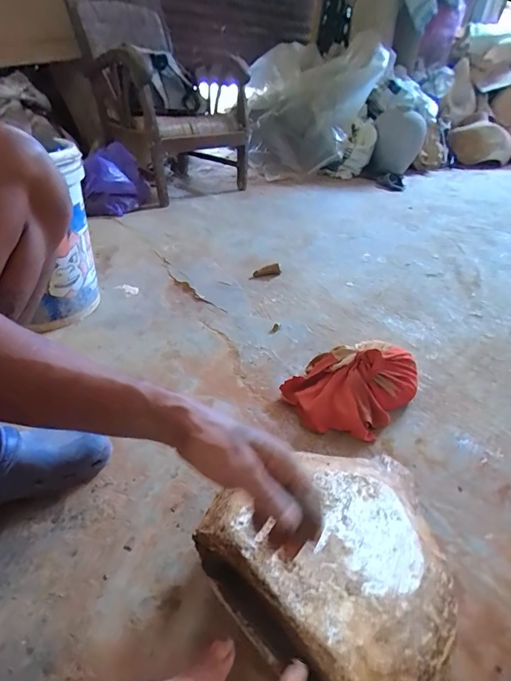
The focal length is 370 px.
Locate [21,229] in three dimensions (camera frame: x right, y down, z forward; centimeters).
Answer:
(-26.4, -12.6, 42.2)

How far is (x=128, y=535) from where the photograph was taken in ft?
1.653

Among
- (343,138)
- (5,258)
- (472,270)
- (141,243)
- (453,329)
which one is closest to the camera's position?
(5,258)

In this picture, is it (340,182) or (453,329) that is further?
(340,182)

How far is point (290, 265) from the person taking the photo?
1.202 meters

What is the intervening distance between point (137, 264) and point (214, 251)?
0.851 feet

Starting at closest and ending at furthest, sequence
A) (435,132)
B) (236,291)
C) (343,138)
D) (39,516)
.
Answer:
(39,516) → (236,291) → (343,138) → (435,132)

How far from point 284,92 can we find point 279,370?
2301mm

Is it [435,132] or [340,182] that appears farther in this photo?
[435,132]

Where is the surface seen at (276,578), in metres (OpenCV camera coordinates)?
(0.020, 0.221, 0.348)

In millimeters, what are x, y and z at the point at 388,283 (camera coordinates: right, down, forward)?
(394, -168, 1105)

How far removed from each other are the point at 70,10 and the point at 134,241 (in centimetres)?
119.7

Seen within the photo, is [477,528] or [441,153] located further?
[441,153]

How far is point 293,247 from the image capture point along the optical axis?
1.358m

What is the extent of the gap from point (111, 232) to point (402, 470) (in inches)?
50.35

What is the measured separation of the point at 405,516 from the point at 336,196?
1714 mm

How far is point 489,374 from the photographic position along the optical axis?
77.8 cm

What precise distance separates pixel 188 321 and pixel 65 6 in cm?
170.4

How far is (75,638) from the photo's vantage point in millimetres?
411

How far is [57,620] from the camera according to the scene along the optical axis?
424 mm

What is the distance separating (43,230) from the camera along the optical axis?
1.461 ft

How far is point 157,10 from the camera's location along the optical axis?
1.806 m

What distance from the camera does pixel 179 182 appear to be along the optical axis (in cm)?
205.1
